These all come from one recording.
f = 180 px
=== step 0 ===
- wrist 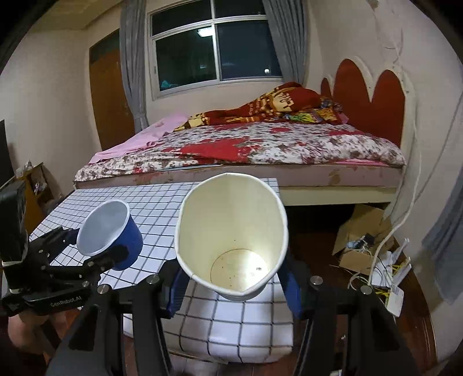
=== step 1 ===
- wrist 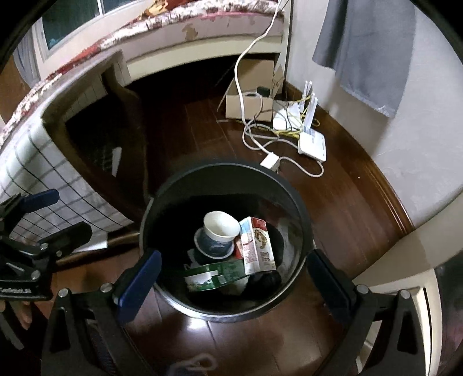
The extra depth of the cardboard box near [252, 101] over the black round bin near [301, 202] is 1.3 ft.
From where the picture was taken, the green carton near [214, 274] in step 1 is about 0.8 ft away.
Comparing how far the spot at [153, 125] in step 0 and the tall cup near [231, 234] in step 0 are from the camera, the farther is the spot at [153, 125] in step 0.
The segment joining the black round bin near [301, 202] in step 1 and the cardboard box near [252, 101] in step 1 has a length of 1.8 ft.
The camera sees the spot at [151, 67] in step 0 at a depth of 5.4 ft.
